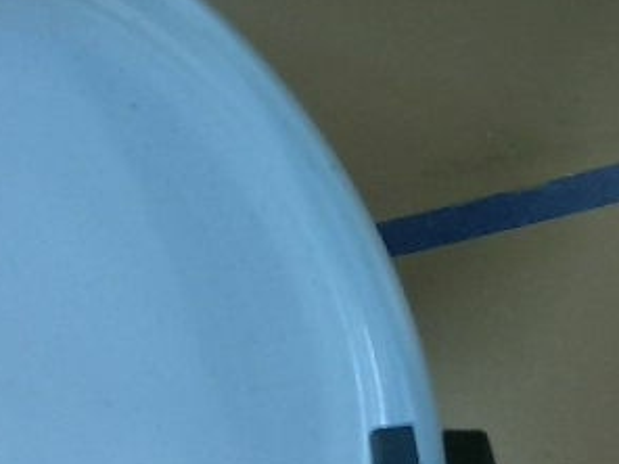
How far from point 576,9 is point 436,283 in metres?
0.078

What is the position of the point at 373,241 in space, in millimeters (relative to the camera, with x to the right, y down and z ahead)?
(12, 2, 176)

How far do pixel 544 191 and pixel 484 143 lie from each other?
2.0cm

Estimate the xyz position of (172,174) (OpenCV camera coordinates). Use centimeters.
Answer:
(-2.7, -1.2, 19.7)

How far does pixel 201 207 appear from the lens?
0.639 ft

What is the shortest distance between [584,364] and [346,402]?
0.095 metres

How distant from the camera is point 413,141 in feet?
0.805

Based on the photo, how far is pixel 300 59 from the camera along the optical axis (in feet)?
0.800

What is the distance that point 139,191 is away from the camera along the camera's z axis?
0.663ft

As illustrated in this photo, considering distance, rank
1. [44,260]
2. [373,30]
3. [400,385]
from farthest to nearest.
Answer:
1. [373,30]
2. [44,260]
3. [400,385]

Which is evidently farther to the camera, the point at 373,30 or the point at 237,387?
the point at 373,30

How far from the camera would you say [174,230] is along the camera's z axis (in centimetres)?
19.9

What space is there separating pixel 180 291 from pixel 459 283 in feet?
0.272

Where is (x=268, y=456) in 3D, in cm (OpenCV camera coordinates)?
(-0.8, 4.5, 20.0)

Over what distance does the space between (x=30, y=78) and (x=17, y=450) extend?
8.5cm

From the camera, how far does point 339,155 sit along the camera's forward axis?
249 mm

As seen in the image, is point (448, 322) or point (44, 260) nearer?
point (44, 260)

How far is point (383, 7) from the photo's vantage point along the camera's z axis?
0.238 metres

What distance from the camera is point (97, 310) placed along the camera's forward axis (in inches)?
8.38

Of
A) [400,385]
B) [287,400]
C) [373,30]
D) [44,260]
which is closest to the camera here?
[400,385]

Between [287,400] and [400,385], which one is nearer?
[400,385]

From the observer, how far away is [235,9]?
0.243m
